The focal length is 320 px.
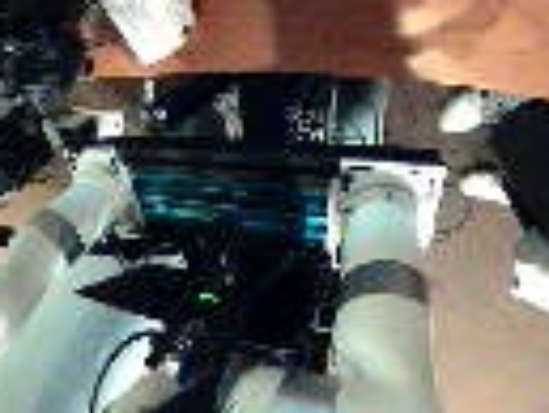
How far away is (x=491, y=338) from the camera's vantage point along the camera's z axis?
160.9 centimetres

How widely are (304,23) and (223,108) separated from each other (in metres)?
0.559

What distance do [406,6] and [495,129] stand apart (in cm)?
77.2

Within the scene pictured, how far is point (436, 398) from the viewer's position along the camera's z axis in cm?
20.7

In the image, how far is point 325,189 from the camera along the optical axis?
423 mm

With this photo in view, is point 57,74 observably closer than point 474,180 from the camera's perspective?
Yes

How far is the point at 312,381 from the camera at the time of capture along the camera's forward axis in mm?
235

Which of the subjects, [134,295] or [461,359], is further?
[461,359]

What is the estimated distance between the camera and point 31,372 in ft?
1.873

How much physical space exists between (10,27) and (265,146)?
32.6cm

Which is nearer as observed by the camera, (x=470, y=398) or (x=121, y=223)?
(x=121, y=223)

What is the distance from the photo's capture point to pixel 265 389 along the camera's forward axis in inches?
8.90

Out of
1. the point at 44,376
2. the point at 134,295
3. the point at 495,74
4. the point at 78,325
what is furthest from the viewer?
the point at 78,325

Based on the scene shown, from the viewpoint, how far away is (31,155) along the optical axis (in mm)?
248

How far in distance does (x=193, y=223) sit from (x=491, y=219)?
1.199m

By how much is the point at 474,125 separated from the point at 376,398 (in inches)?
37.62

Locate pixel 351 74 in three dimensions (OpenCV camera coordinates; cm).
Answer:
(7.3, -12.0, 28.0)

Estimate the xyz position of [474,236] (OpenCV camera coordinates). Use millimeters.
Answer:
(838, 133, 1241)

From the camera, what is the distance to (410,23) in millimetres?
240

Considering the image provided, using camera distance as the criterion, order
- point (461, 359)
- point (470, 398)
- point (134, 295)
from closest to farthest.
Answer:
point (134, 295)
point (461, 359)
point (470, 398)

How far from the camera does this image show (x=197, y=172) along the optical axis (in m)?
0.459

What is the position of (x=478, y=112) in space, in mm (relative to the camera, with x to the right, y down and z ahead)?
(608, -263, 844)

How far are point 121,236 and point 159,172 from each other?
0.599ft
